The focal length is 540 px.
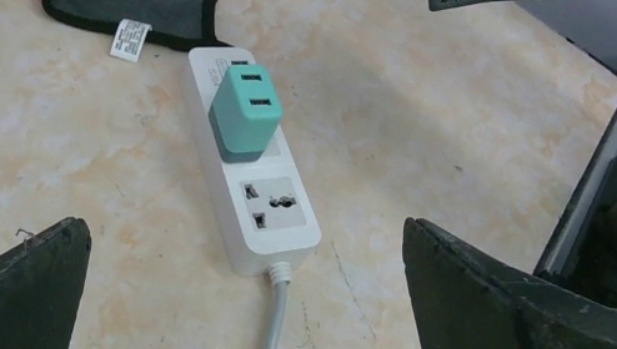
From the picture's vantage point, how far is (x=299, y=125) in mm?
404

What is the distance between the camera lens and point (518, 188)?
456 mm

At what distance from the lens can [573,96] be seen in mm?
563

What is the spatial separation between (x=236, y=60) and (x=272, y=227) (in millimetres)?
131

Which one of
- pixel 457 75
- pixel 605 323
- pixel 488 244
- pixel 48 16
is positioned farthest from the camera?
pixel 457 75

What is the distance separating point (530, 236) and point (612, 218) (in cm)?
6.4

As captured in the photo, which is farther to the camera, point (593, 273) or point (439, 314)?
point (593, 273)

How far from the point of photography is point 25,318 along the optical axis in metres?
0.102

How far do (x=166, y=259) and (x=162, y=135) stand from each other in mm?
90

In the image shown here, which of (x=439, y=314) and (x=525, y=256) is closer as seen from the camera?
(x=439, y=314)

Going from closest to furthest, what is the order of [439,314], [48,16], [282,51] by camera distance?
[439,314] < [48,16] < [282,51]

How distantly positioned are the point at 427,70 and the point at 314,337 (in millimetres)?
281

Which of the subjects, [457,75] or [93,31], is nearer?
[93,31]

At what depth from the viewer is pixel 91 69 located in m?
0.360

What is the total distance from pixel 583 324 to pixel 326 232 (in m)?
0.280

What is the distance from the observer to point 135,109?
355mm

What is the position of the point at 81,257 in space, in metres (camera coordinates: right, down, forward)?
(-0.061, 0.022, 0.139)

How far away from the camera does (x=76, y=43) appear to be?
366 mm

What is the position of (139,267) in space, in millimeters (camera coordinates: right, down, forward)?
(-96, 53, 298)

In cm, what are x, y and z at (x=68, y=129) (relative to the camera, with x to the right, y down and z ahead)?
(-15.3, -2.9, 32.7)

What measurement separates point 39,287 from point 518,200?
40.5 cm

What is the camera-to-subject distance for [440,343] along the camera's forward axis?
4.94 inches

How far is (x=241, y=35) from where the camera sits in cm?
43.4
